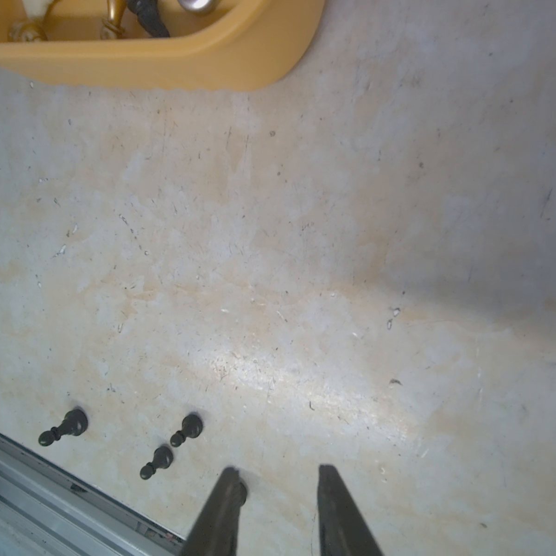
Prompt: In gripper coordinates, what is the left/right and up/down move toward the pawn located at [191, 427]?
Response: 6.4 cm left; 9.0 cm down

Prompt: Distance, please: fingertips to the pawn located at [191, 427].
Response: 14.4 cm

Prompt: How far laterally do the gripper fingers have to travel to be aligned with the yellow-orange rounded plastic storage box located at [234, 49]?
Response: 1.9 cm left

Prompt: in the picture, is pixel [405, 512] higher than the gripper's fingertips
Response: no

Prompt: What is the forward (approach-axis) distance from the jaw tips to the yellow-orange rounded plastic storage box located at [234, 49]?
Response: 8.3 cm

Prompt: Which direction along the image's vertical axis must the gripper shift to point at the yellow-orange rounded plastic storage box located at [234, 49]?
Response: up

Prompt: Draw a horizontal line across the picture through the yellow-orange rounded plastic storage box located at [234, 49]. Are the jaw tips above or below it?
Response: below

